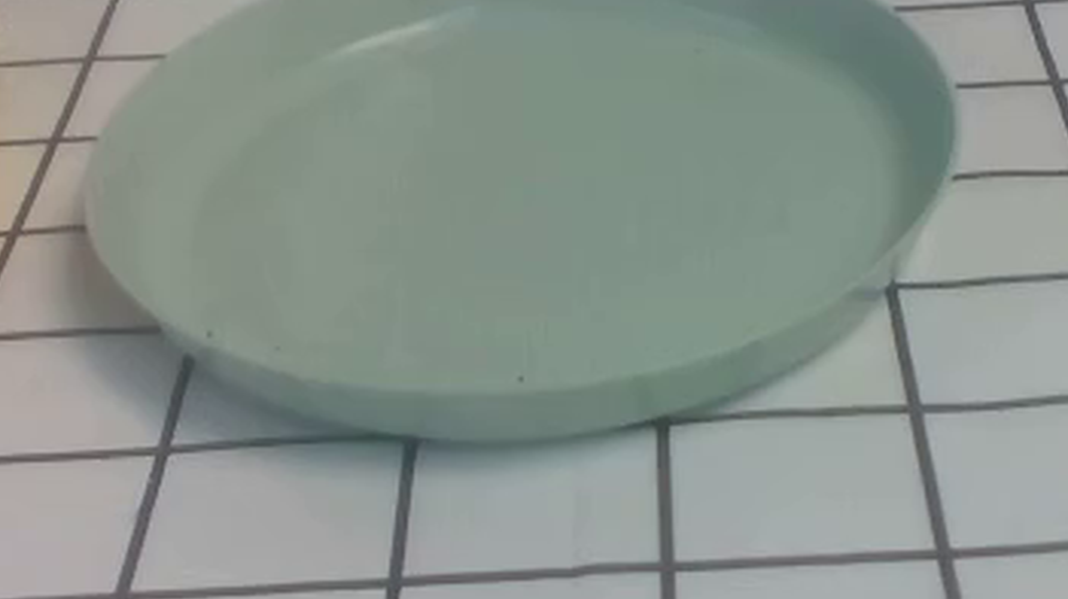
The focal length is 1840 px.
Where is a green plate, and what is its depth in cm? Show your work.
Pixel: (497, 190)
Edge pixels: (89, 188), (941, 188)
Size in pixels = 941 - 89 = 852 px
Real size ≈ 18.1 cm
Distance = focal length × real size / size in pixels = 1840 × 18.1 / 852 = 39.1 cm
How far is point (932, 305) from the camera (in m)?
0.379
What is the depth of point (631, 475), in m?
0.341
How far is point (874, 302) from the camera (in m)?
0.374
